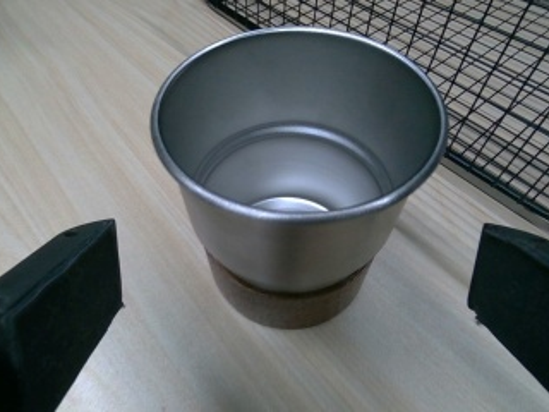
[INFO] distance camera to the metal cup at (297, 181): 168 mm.
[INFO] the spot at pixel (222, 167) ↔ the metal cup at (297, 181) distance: 37 mm.
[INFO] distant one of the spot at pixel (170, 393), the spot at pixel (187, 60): The spot at pixel (170, 393).
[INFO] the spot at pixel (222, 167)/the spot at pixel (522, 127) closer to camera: The spot at pixel (222, 167).
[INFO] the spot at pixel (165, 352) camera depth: 144 mm.
